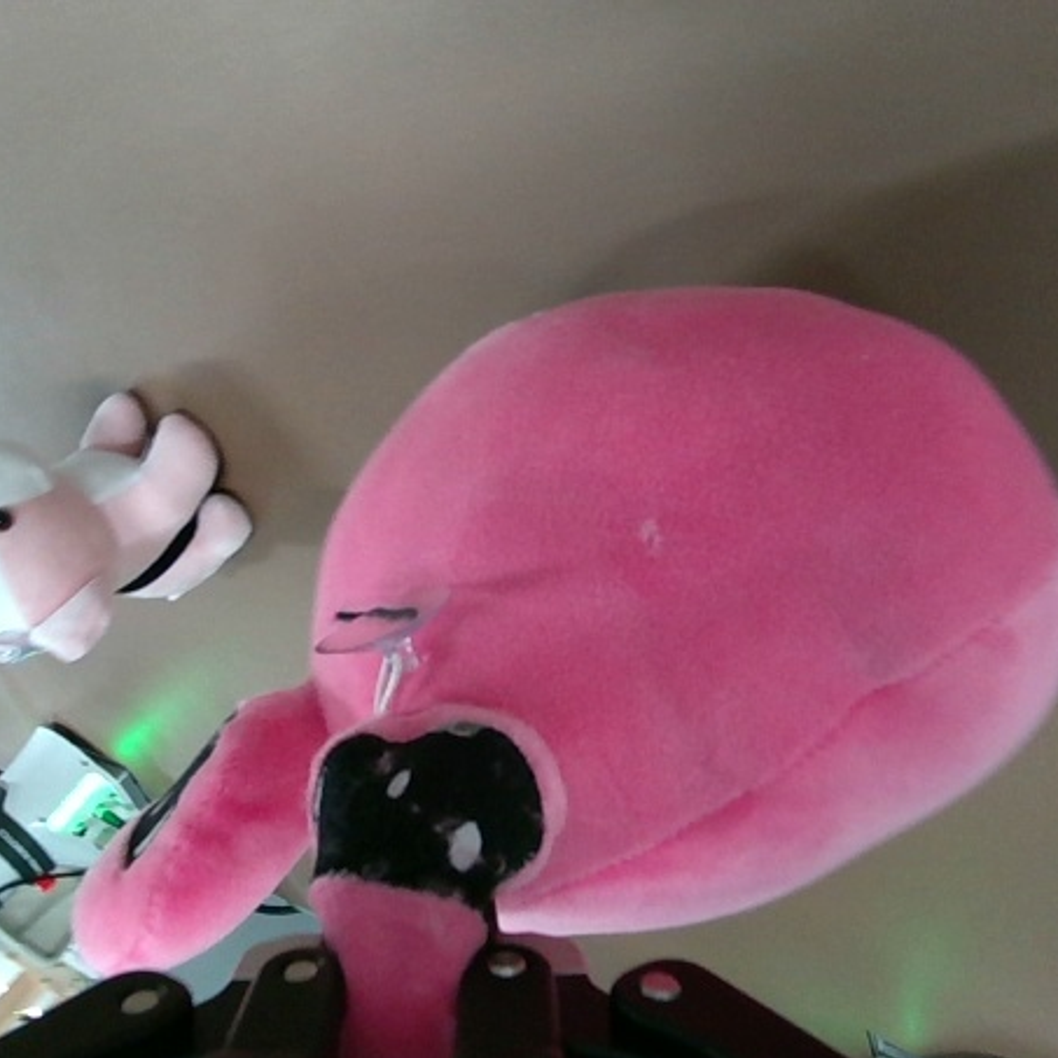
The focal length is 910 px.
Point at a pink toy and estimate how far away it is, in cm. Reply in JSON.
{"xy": [697, 594], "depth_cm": 15.7}
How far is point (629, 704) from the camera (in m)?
0.149
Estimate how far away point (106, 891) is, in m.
0.174
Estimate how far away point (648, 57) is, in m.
0.263
